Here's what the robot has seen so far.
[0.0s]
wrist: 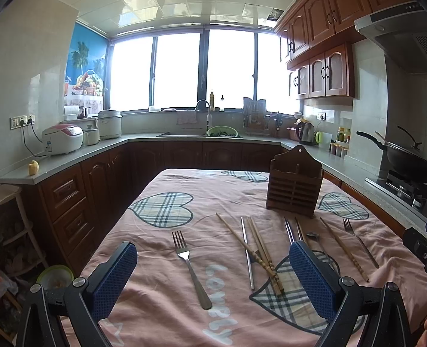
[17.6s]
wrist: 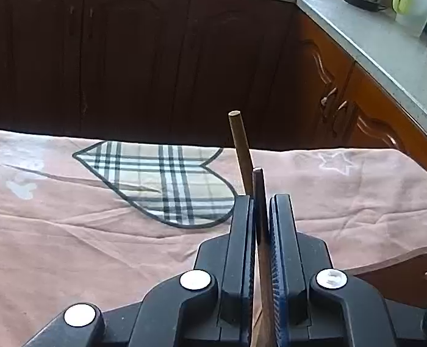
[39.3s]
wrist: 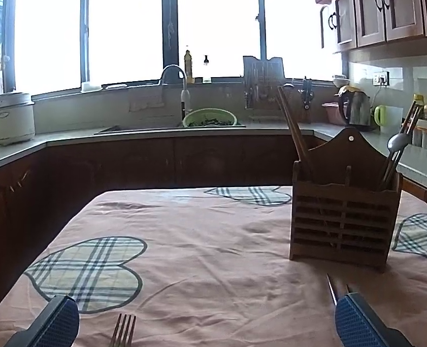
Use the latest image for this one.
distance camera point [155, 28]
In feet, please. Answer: I'd estimate 6.5 ft.
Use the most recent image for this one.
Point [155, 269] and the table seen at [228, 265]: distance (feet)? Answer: About 0.3 ft.
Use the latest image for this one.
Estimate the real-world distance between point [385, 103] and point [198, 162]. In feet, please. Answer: My estimate is 3.9 ft.
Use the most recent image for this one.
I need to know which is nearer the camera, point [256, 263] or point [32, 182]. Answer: Point [256, 263], by the look of it.
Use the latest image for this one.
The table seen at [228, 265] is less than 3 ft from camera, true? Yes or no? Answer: yes
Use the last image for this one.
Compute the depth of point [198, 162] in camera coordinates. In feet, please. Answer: Roughly 5.4 ft from the viewpoint.
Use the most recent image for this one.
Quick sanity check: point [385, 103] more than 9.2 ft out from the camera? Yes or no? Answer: no
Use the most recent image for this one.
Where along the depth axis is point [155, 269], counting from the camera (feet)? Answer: I'd estimate 1.3 ft.
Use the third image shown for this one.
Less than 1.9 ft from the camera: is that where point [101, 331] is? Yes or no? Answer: yes
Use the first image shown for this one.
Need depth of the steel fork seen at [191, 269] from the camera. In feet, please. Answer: Estimated at 0.8 ft.
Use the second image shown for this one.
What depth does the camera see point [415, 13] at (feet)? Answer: Depth: 3.7 ft.
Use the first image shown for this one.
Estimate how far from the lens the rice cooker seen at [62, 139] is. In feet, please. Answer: Depth: 3.2 ft.
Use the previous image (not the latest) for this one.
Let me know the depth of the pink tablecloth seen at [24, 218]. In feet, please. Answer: 1.1 ft from the camera.
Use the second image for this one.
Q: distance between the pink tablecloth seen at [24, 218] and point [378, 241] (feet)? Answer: 1.1 ft or so.
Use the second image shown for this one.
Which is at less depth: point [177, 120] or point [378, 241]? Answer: Point [378, 241].
